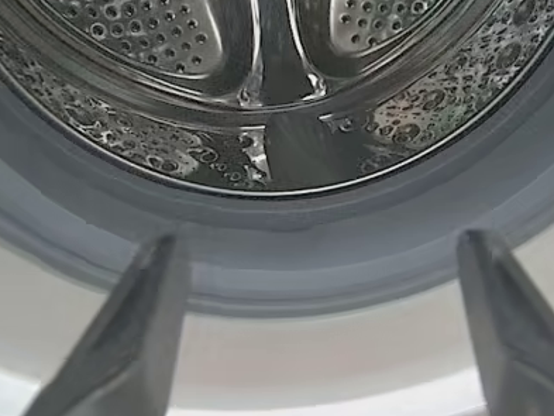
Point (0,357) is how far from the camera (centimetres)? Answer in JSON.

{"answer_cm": 32.2}

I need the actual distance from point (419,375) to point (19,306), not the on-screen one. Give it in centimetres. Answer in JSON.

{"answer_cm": 19.1}

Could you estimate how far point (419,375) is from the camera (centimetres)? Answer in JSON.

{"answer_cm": 35.6}

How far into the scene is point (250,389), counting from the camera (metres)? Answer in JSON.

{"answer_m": 0.354}

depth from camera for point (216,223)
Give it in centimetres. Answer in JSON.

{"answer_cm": 32.2}

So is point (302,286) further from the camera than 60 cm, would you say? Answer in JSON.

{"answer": false}

